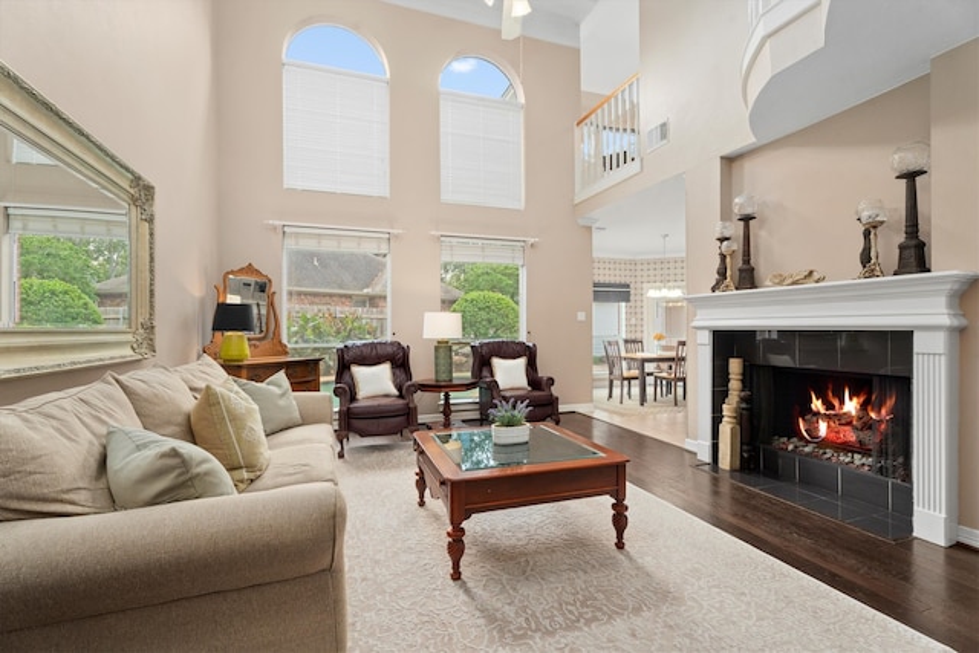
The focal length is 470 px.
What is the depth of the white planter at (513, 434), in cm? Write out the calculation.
Endpoints: (491, 435), (530, 434)
Actual size ≈ 22.4 cm
Size in the image = √((530 − 491)² + (435 − 434)²) = 39 px
Depth = focal length × actual size ÷ size in the image = 470 × 22.4 ÷ 39 = 269.9 cm
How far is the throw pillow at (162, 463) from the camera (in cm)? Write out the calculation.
Endpoints: (108, 487), (226, 470)
Actual size ≈ 34.8 cm
Size in the image = √((226 − 108)² + (487 − 470)²) = 119 px
Depth = focal length × actual size ÷ size in the image = 470 × 34.8 ÷ 119 = 137.4 cm
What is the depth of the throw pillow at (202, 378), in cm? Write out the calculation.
Endpoints: (172, 368), (232, 381)
Actual size ≈ 34.8 cm
Size in the image = √((232 − 172)² + (381 − 368)²) = 61 px
Depth = focal length × actual size ÷ size in the image = 470 × 34.8 ÷ 61 = 268.1 cm
